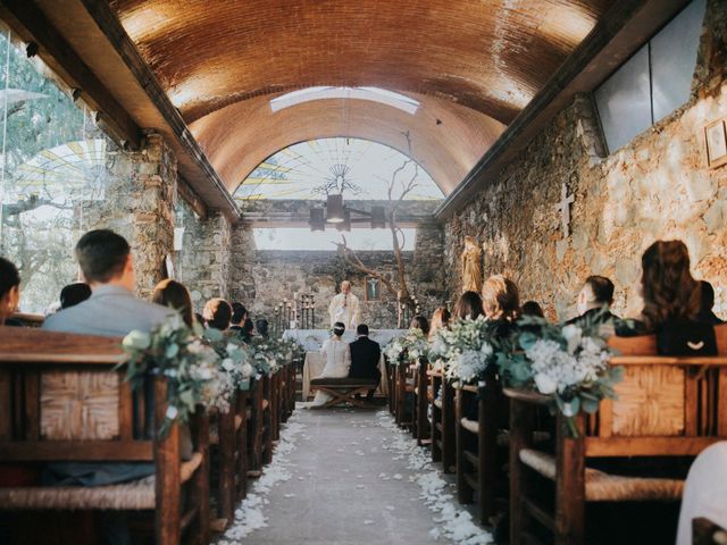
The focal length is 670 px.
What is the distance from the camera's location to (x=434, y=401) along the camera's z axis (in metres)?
5.71

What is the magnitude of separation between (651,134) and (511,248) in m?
4.38

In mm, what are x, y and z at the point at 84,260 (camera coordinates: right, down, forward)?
(-1160, -50, 2773)

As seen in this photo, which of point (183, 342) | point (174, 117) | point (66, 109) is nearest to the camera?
point (183, 342)

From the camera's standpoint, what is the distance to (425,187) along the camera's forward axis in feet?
55.5

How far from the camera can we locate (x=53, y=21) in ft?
17.2

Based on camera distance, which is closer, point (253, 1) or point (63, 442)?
point (63, 442)

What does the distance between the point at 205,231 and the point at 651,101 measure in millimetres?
10118

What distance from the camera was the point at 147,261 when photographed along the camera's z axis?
8062 millimetres

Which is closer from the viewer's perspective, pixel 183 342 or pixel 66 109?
pixel 183 342

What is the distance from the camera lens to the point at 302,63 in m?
8.78

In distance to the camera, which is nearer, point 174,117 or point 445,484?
point 445,484

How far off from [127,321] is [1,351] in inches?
18.7

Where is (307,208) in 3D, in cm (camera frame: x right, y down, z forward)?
(-138, -158, 1638)

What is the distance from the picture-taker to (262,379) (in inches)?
225

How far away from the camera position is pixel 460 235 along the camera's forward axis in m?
14.7

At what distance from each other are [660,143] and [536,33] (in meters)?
1.95

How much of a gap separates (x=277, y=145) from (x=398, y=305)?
490 centimetres

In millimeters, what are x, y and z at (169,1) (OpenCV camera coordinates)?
(-1806, -2526, 6219)

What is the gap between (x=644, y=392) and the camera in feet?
8.70

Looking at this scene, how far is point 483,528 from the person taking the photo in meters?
3.78

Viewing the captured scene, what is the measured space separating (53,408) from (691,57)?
5.49 meters

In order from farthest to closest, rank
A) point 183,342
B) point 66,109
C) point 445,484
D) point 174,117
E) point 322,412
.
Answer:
point 322,412, point 174,117, point 66,109, point 445,484, point 183,342
